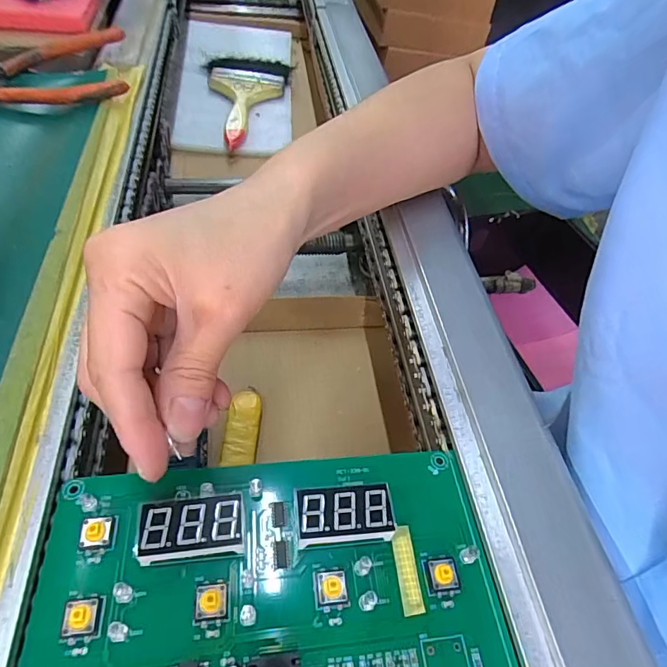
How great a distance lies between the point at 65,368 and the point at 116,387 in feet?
0.25

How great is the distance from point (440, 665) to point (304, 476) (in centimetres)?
8.4

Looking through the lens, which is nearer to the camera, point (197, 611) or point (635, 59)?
point (197, 611)

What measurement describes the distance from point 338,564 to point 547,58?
264 millimetres

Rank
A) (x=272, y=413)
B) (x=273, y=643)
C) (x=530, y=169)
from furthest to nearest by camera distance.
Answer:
(x=272, y=413), (x=530, y=169), (x=273, y=643)

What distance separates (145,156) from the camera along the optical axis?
1.202 ft

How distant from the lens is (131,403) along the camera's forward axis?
0.547 feet

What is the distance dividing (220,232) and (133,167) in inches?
8.24

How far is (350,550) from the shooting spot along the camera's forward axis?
18.8 cm

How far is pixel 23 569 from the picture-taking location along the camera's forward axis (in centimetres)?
16.7

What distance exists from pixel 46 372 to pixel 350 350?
0.714 ft

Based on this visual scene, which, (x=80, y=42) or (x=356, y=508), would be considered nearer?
(x=356, y=508)

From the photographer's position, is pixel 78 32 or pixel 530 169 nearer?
pixel 530 169

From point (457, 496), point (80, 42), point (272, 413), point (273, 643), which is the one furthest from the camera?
point (80, 42)

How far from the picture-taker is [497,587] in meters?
0.18

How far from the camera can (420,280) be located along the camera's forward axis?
0.28 meters

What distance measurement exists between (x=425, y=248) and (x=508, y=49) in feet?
0.40

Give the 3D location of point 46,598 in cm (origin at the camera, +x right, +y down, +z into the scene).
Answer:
(-10.3, 9.5, 17.1)

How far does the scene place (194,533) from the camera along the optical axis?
175 millimetres

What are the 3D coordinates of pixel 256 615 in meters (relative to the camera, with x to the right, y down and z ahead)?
(-0.028, 0.101, 0.169)

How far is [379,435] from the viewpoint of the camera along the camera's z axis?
333 millimetres

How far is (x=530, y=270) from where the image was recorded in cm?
137.0

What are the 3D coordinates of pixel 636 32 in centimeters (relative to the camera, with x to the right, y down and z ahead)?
(13.2, -13.1, 20.6)
